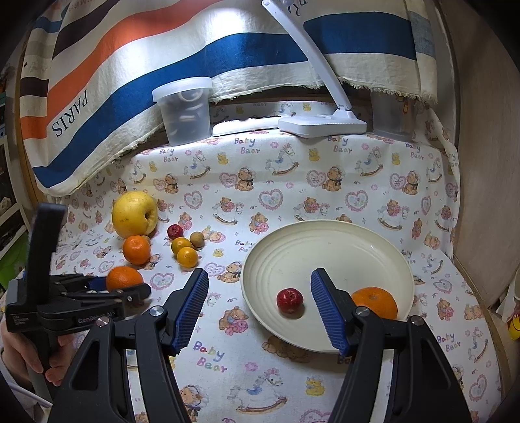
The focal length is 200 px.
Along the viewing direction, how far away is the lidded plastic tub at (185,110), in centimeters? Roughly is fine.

26 cm

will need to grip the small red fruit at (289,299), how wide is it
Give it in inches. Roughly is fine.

1 in

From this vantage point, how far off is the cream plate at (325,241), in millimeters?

267 mm

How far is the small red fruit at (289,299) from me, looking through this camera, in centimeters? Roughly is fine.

18 cm

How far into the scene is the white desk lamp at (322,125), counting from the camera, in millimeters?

234 mm

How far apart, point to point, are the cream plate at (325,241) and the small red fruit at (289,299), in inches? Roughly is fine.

5 in

